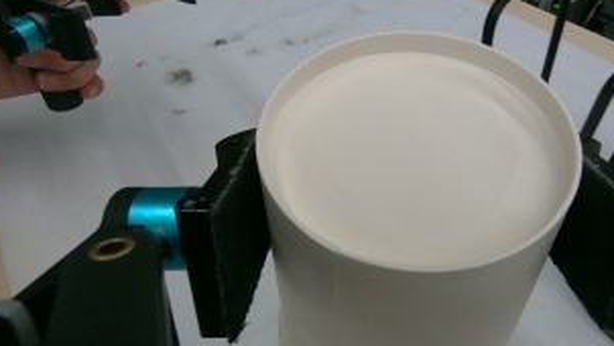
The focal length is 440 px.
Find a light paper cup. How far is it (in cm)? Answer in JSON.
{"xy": [419, 147], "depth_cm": 9.0}
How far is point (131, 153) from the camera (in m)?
0.342
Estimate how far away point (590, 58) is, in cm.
42.8
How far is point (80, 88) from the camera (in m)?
0.308
